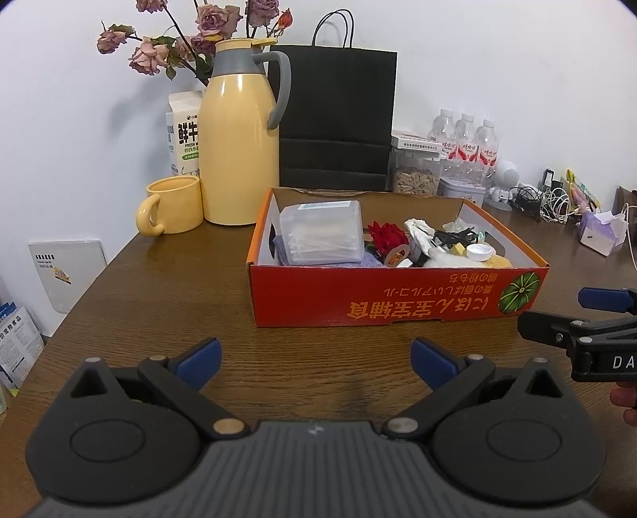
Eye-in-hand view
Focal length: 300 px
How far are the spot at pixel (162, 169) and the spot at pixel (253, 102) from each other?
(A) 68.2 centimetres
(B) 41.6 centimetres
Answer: (B) 41.6 centimetres
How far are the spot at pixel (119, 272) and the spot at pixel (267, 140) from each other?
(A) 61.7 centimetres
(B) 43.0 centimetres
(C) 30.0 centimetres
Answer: (C) 30.0 centimetres
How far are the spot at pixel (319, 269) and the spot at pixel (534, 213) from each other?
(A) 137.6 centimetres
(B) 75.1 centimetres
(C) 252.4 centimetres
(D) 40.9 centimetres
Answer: (B) 75.1 centimetres
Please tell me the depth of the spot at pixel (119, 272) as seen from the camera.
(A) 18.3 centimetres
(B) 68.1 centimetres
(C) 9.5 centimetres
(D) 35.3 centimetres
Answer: (D) 35.3 centimetres
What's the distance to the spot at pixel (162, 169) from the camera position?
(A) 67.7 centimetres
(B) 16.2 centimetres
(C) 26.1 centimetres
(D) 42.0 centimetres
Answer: (A) 67.7 centimetres
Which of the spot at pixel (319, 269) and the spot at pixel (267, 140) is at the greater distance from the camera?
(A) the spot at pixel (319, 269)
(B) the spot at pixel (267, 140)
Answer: (B) the spot at pixel (267, 140)
